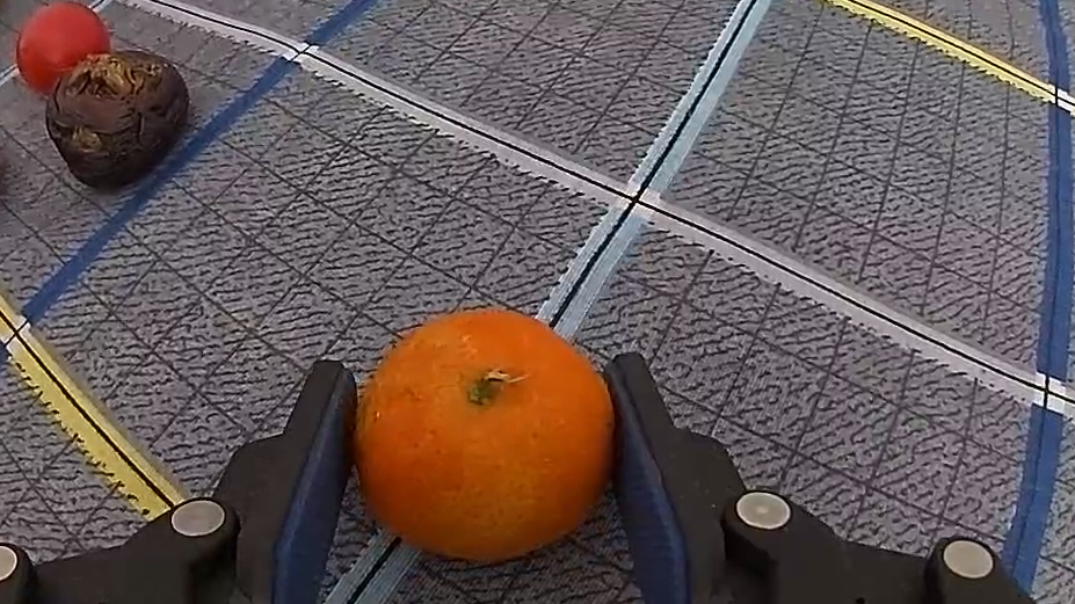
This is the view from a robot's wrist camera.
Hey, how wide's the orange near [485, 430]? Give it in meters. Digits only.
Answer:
0.038
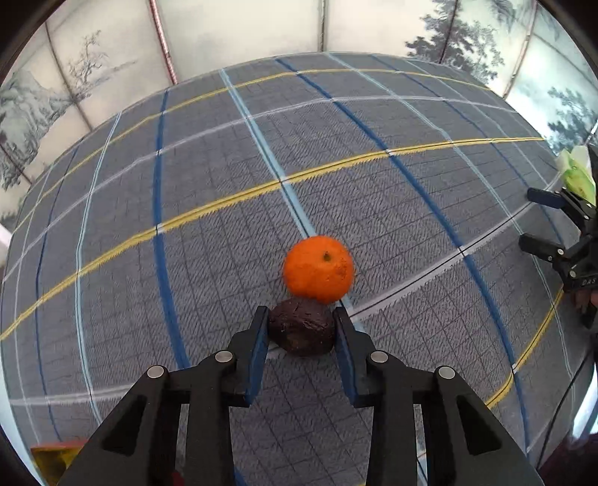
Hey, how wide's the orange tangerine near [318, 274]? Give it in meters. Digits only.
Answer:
0.038
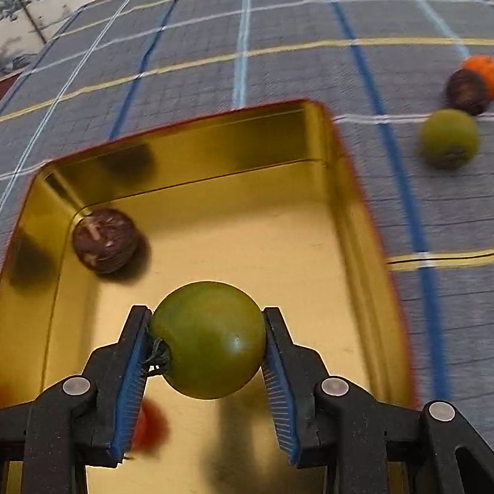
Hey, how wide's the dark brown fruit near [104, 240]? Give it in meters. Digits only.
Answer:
0.037
